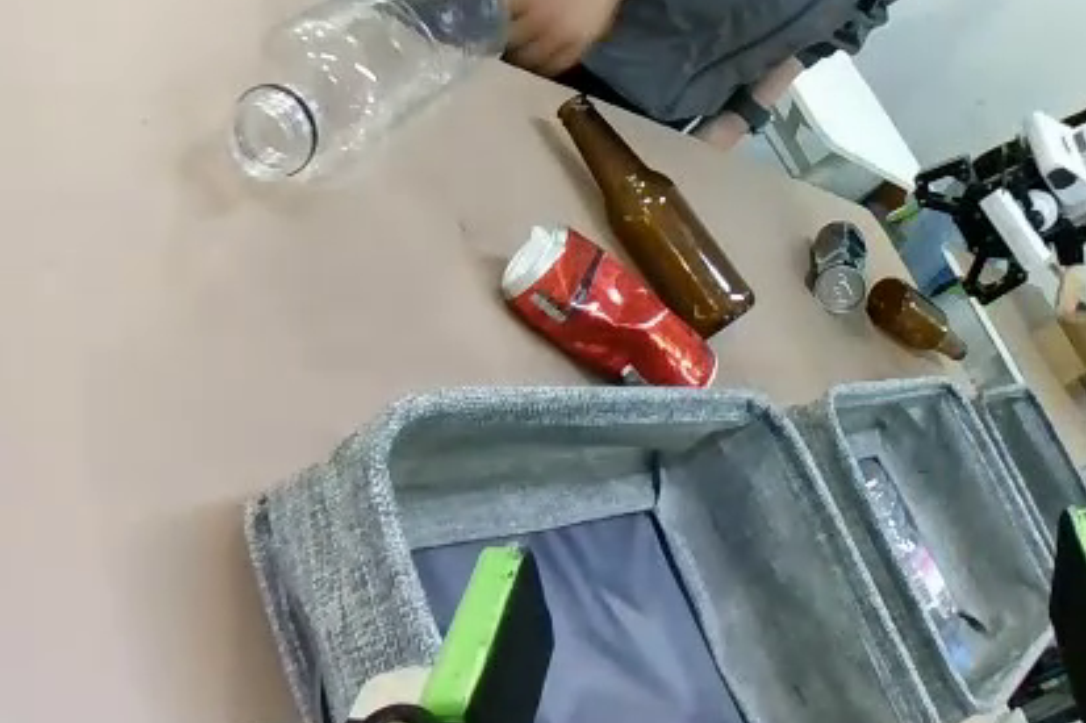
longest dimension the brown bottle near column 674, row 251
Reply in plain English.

Roughly 19.5 cm.

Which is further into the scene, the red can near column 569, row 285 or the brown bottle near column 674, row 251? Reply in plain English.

My answer is the brown bottle.

